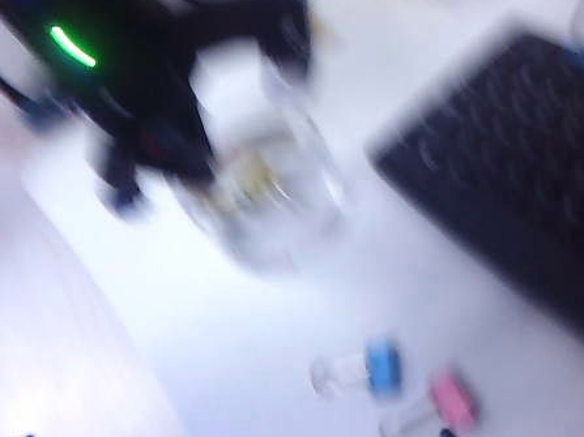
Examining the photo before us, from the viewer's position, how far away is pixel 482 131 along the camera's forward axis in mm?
358

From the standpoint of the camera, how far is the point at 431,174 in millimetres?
359

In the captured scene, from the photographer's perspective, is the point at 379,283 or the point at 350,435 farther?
the point at 379,283

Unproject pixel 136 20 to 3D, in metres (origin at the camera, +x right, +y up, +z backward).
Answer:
(-0.069, 0.088, -0.264)

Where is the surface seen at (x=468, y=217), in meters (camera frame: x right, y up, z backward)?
(0.100, 0.001, -0.335)

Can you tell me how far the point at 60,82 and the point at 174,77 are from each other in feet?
0.169

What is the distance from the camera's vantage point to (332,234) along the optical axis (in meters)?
0.384

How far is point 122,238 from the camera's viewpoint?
449mm

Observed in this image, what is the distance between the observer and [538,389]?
0.286 m

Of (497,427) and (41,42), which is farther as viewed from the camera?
(497,427)

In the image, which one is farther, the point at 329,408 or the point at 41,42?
the point at 329,408

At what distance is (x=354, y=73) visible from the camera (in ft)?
1.547

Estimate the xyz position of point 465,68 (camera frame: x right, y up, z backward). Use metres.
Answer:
(0.115, 0.100, -0.391)

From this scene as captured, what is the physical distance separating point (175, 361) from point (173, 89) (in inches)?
6.81

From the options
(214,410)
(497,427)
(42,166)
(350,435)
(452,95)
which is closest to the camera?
(497,427)

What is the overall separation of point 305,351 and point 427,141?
15.1 cm

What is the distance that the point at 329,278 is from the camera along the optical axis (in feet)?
1.197

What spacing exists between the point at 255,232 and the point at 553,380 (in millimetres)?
205

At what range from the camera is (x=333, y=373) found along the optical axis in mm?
326

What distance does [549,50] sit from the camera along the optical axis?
369mm

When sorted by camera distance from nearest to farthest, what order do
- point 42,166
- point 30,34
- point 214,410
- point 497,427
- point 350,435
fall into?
point 30,34, point 497,427, point 350,435, point 214,410, point 42,166

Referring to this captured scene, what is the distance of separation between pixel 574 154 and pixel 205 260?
0.238 m

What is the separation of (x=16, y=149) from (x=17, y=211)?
10.3 centimetres
